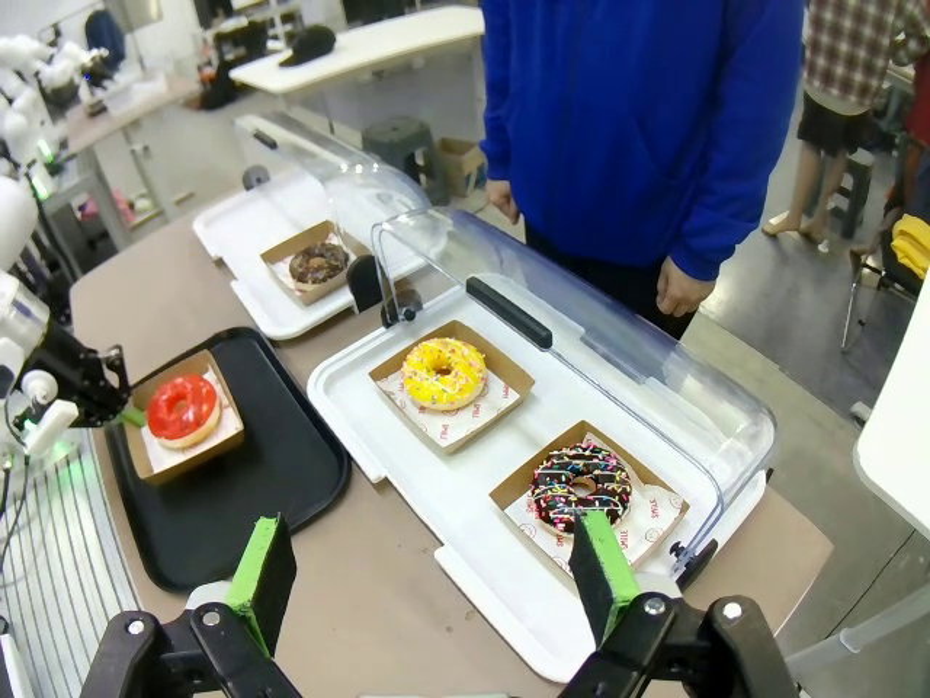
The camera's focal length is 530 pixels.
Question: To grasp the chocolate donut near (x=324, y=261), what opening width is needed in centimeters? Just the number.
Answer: 9.0

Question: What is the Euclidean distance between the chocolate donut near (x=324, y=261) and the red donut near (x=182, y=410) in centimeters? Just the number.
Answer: 32.3

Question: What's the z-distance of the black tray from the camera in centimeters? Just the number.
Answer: 51.2

